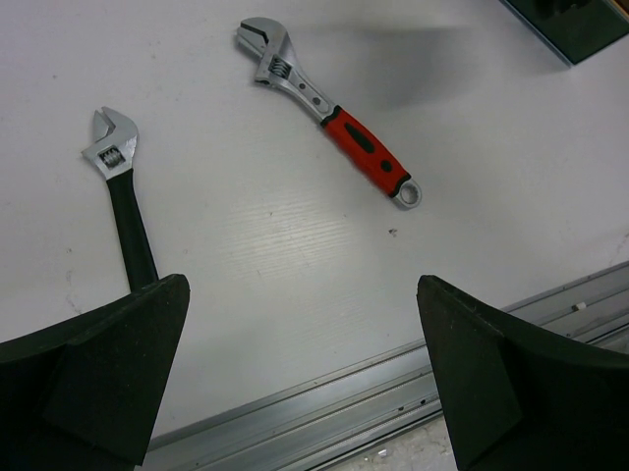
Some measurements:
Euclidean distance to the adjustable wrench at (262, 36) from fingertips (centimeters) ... 31.5
